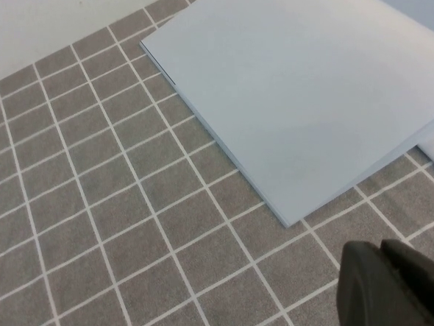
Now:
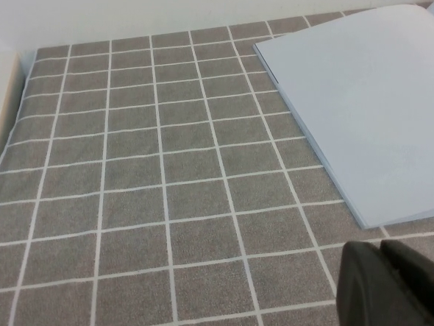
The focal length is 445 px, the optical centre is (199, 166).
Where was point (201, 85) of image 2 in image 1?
[102, 111]
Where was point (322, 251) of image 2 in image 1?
[258, 264]
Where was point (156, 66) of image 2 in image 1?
[50, 101]
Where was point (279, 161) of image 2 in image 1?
[198, 178]
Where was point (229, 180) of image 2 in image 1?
[159, 216]
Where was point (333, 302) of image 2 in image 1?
[279, 314]
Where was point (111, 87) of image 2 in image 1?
[15, 144]
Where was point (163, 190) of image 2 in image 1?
[101, 250]
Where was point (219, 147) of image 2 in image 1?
[140, 181]
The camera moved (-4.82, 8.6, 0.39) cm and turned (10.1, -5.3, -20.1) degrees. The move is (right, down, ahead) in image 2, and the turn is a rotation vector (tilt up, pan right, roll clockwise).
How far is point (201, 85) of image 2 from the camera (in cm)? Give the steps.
In image 1: (102, 111)
Lens distortion: small
Without the rotation = (102, 111) rotated by (-10.1, 5.3, 20.1) degrees = (155, 166)
Disparity in y = 166 - 85 = 81 px
Pixels from centre = 166 - 166 = 0 px
Depth = (focal length * move down - pixels from centre * move ahead) / disparity = (445 * 8.6 - 0 * 0.39) / 81 = (3827 - 0) / 81 = 3827 / 81 = 47.2 cm
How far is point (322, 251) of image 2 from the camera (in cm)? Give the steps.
In image 1: (258, 264)
Lens distortion: small
Without the rotation = (258, 264) rotated by (-10.1, 5.3, 20.1) degrees = (250, 374)
Disparity in y = 374 - 251 = 123 px
Pixels from centre = 374 - 166 = 208 px
Depth = (focal length * move down - pixels from centre * move ahead) / disparity = (445 * 8.6 - 208 * 0.39) / 123 = (3827 - 81.12) / 123 = 3745.88 / 123 = 30.5 cm
